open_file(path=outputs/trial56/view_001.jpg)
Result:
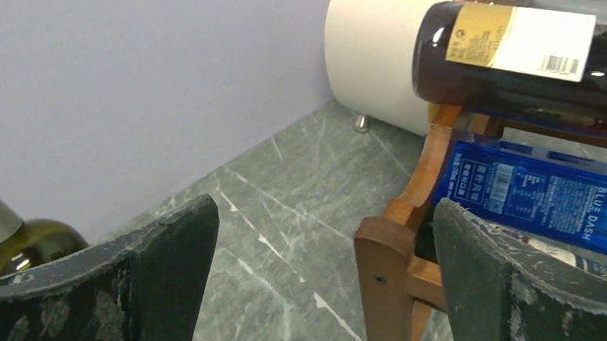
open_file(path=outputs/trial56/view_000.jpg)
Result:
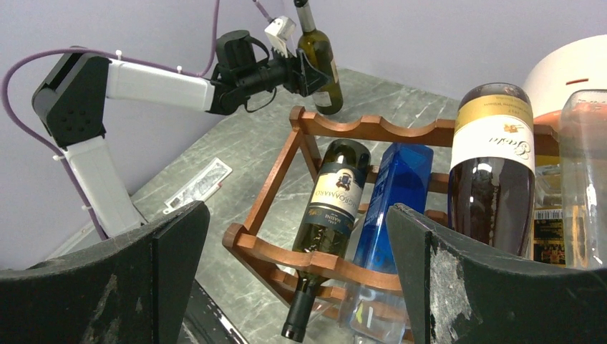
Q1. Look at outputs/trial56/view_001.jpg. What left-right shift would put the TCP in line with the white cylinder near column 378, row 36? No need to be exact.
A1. Right by 2 inches

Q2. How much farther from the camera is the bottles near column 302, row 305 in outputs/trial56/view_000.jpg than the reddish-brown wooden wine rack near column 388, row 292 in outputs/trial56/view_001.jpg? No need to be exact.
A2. 6 inches

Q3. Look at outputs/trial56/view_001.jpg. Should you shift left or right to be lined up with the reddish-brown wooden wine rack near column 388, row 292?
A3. Right

